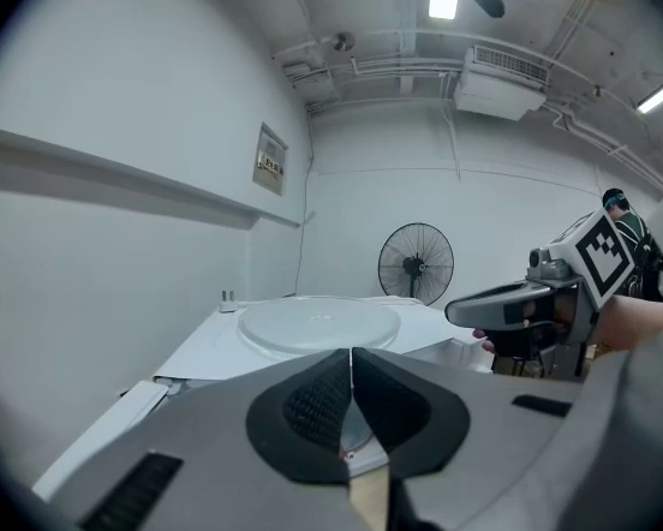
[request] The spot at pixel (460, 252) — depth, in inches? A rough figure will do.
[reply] About 64in.
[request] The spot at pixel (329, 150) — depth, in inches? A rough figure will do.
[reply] About 80in.
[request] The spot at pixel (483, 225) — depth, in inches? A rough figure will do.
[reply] About 60in.
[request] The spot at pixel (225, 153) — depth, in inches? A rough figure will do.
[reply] About 39in.
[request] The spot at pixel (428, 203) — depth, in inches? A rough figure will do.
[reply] About 67in.
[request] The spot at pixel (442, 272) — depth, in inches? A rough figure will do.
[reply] About 58in.
